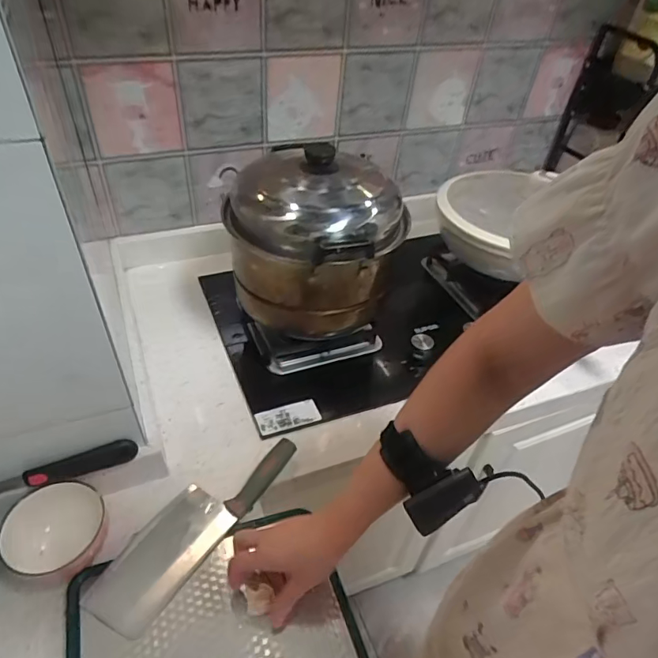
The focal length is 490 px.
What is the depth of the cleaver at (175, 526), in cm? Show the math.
Endpoints: (284, 438), (114, 631)
Physical size ≈ 32.6 cm
Apparent size = √((284 - 114)² + (631 - 438)²) = 257 px
Depth = focal length × physical size / apparent size = 490 × 32.6 / 257 = 62.2 cm
